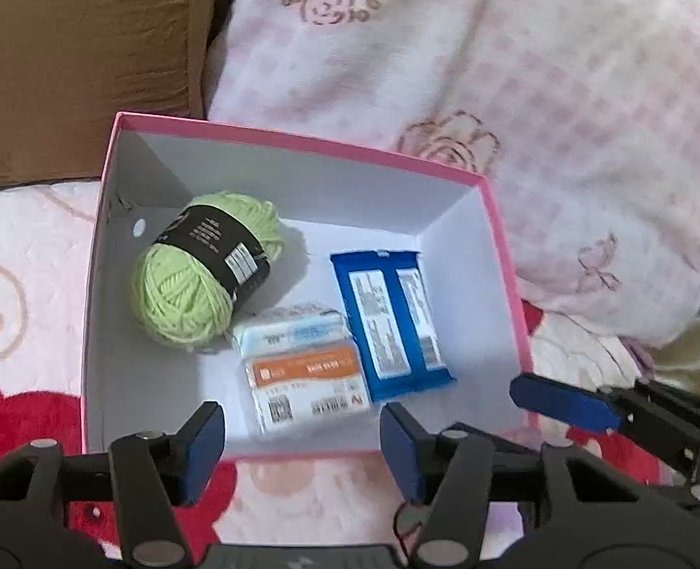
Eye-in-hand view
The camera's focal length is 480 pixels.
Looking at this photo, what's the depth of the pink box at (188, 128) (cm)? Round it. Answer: 29 cm
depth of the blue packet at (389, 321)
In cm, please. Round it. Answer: 39 cm
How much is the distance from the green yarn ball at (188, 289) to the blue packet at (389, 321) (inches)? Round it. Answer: 7 in
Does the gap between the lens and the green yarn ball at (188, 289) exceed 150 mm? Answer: Yes
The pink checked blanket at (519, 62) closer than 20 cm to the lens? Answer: No
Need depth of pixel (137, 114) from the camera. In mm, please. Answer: 265 mm
